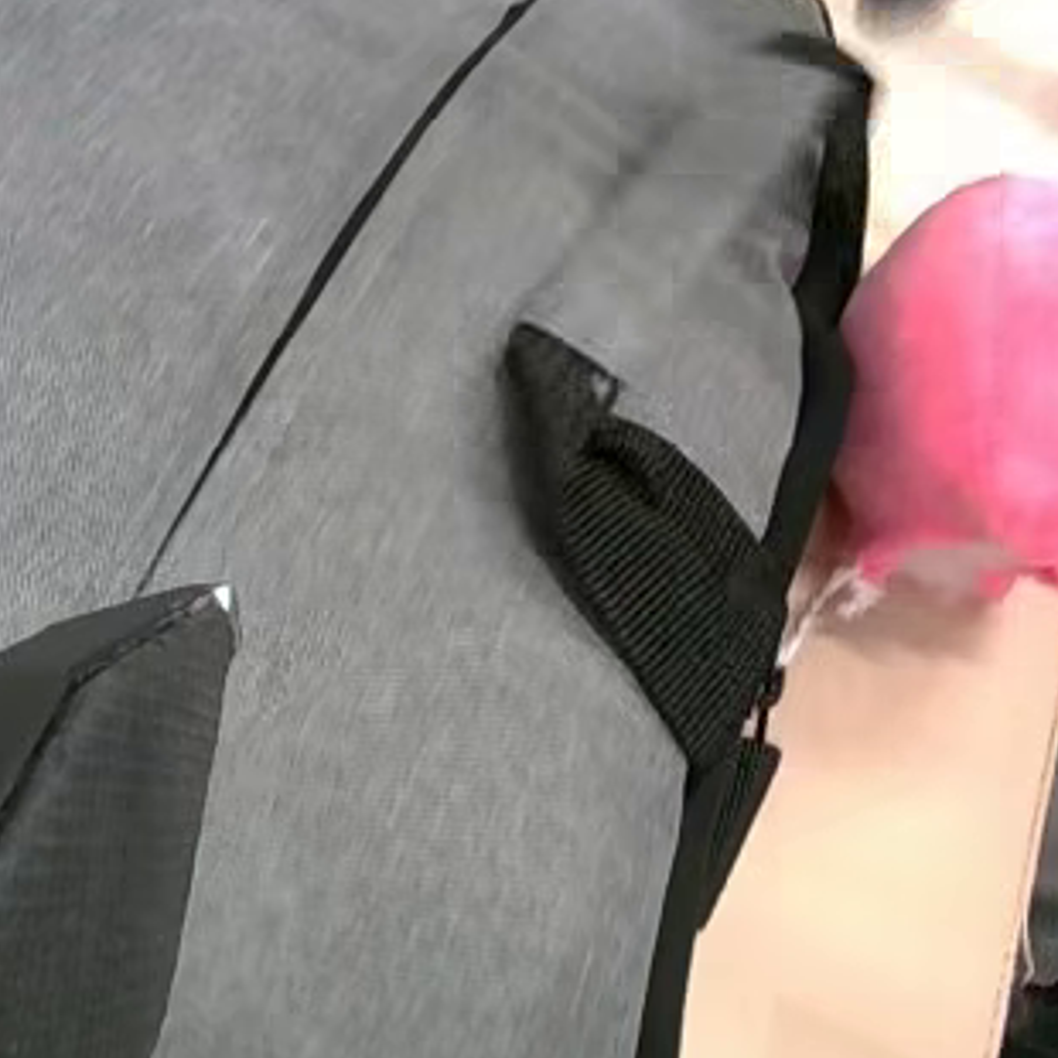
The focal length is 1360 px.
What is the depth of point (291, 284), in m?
0.234
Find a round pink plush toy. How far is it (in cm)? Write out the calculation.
Pixel: (984, 332)
Edges: (975, 591), (985, 182)
Size in pixels = sqrt((985 - 975)**2 + (591 - 182)**2) = 409 px
Physical size ~ 8.9 cm
Depth = focal length * physical size / size in pixels = 1360 * 8.9 / 409 = 29.6 cm
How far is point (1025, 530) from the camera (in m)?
0.259
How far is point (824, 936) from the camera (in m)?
0.216
